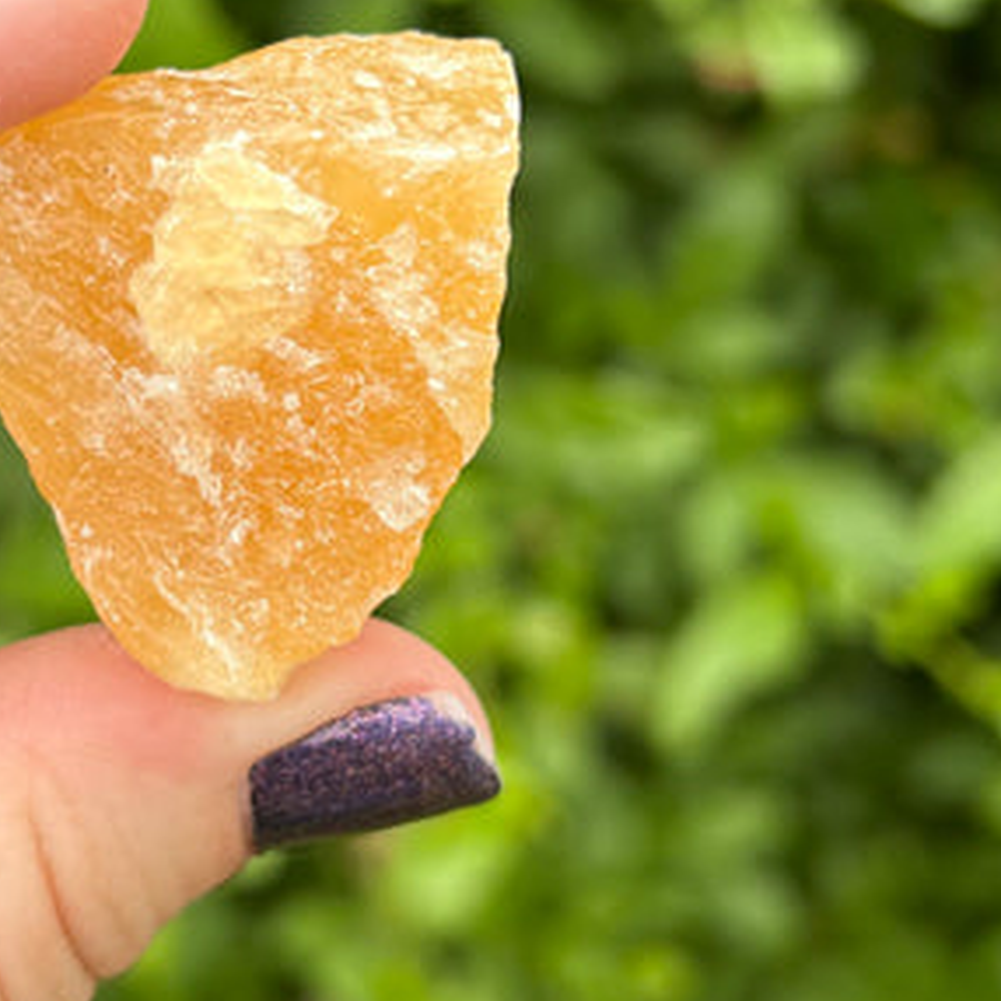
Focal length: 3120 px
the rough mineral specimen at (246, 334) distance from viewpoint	19.2 cm
